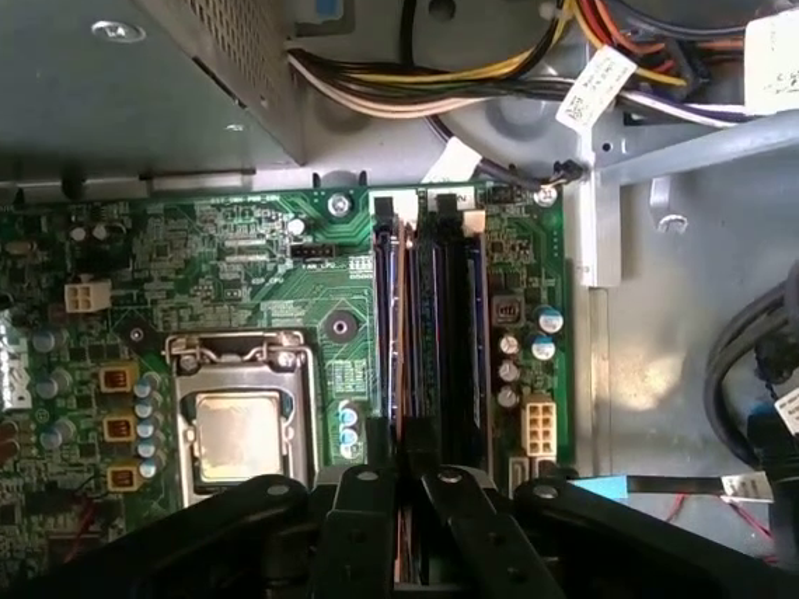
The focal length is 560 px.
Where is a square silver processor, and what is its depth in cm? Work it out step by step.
Location: (236, 424)
Endpoints: (196, 439), (280, 433)
Size in pixels = sqrt((280 - 196)**2 + (439 - 433)**2) = 84 px
Real size ~ 3.1 cm
Distance = focal length * real size / size in pixels = 560 * 3.1 / 84 = 20.7 cm
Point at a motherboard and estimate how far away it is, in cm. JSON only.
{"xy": [131, 359], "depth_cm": 20.3}
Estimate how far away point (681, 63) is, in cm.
17.3
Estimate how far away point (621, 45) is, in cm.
16.4
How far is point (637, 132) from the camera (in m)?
0.195
